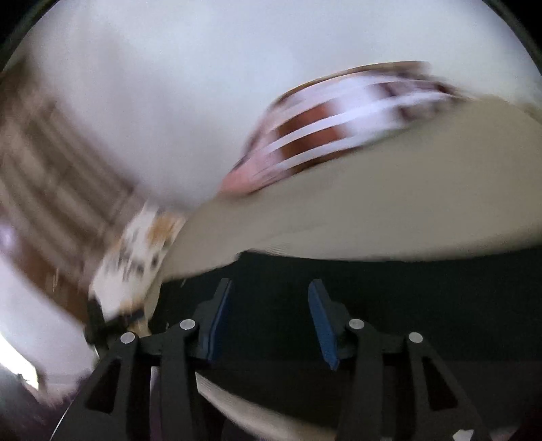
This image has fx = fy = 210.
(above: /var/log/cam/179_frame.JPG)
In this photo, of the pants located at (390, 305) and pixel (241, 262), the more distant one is pixel (241, 262).
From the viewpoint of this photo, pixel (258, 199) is 56 cm away.
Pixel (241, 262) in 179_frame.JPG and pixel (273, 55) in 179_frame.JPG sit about 55 cm from each other.
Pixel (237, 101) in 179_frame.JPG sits 59 cm from the camera.
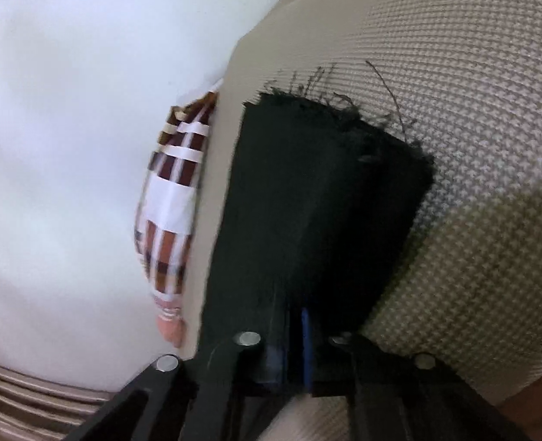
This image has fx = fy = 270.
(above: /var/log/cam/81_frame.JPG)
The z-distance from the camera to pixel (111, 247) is 74 cm.
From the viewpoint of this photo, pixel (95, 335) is 89 cm away.
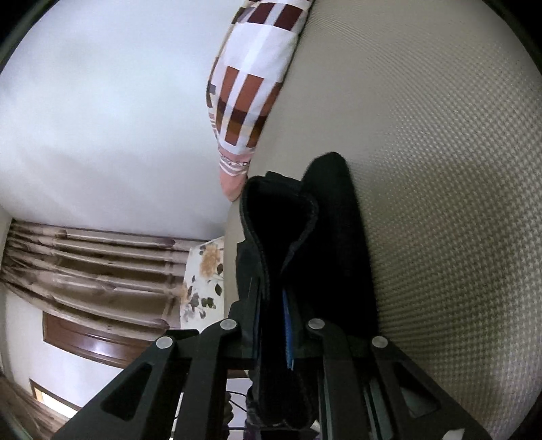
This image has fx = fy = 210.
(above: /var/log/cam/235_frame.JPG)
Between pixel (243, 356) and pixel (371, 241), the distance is 10 cm.
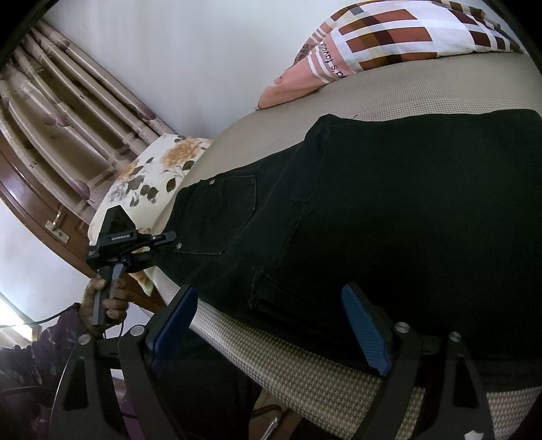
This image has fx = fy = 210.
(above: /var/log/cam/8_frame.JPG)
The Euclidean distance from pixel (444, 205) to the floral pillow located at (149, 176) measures 85 cm.
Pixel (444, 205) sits 10 cm from the camera.
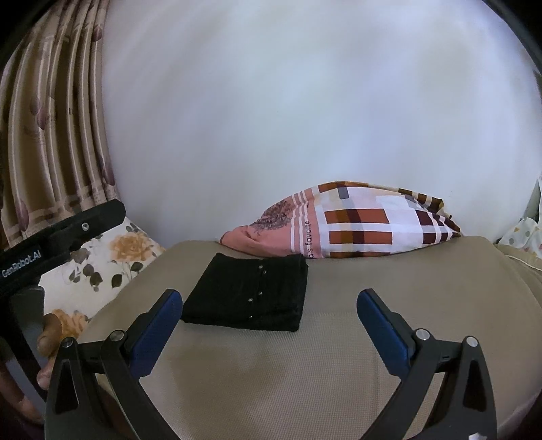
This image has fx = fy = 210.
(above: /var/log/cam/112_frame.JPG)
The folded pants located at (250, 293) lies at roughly 44 cm from the camera.
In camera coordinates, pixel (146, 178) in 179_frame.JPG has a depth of 109 cm.
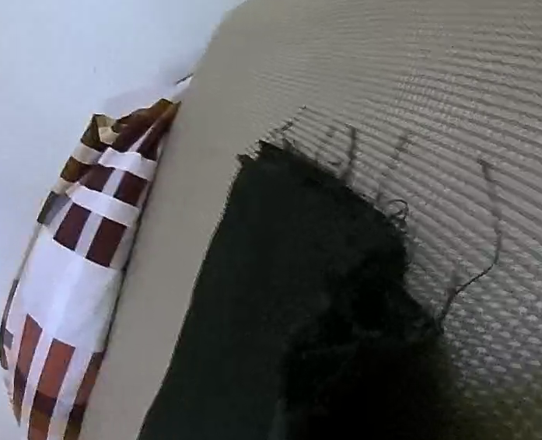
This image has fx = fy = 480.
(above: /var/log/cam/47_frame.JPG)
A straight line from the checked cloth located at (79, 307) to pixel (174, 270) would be 24 cm long.
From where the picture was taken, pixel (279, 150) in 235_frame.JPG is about 31 cm away.
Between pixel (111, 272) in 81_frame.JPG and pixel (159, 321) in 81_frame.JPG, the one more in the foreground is pixel (159, 321) in 81_frame.JPG.
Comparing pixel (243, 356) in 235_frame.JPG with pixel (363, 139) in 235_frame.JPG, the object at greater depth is pixel (363, 139) in 235_frame.JPG.
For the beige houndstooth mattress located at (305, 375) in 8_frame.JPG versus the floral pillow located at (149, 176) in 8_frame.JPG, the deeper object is the floral pillow.
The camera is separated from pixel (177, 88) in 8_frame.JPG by 76 cm.
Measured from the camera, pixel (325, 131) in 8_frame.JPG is 21 cm away.
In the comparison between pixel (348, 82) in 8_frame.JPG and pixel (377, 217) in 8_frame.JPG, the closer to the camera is pixel (377, 217) in 8_frame.JPG.
